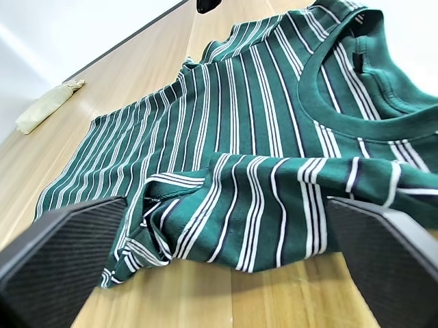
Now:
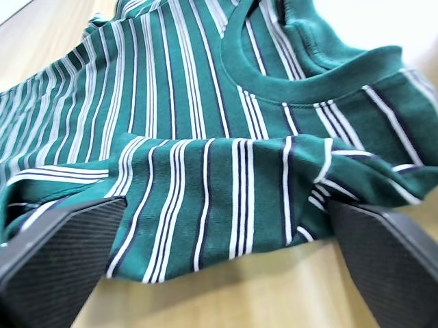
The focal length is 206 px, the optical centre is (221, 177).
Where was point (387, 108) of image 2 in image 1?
out of view
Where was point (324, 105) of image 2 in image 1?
moved
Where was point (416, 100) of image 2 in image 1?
out of view
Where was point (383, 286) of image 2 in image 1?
on the gripper
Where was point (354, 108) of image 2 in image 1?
moved
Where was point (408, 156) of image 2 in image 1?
out of view
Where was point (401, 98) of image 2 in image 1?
out of view
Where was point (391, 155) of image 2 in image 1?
out of view
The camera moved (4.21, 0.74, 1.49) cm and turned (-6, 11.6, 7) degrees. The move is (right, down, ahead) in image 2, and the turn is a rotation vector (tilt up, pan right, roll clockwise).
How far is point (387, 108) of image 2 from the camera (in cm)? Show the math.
Match in image 1: out of view, so can't triangulate
Depth ~ 9.2 cm
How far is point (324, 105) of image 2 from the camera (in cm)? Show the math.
Match in image 1: it moved, so can't triangulate
Depth ~ 11.0 cm
